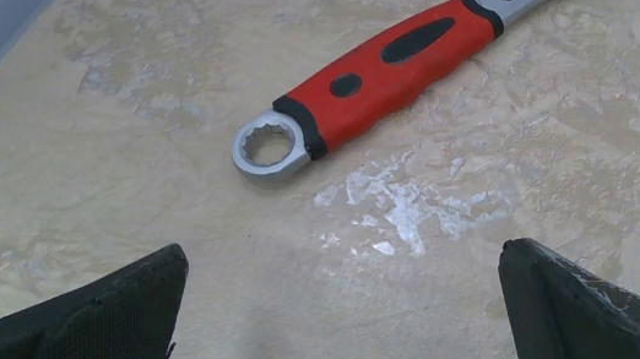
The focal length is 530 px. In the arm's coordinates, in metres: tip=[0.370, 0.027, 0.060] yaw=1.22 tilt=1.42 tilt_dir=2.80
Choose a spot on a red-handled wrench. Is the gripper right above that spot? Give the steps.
Red-handled wrench: at (396, 70)
Spot straight below the gripper: (366, 310)
Offset right in the image ≈ 0.014 m
Offset up in the image ≈ 0.098 m
Image right, in the arm's axes = (cos(yaw), sin(yaw)) = (cos(1.22), sin(1.22)) = (0.344, 0.939)
Image up, in the arm's axes = (-sin(yaw), cos(yaw)) = (-0.939, 0.344)
Move = offset right × image right + offset up × image up = 0.014 × (0.344, 0.939) + 0.098 × (-0.939, 0.344) = (-0.087, 0.047) m
Target = tip + move = (0.370, 0.027) + (-0.087, 0.047) = (0.283, 0.074) m
Distance to move = √((-0.087)² + 0.047²) = 0.099 m
Lined up (within 0.02 m)? 0.099 ≥ 0.02, so no
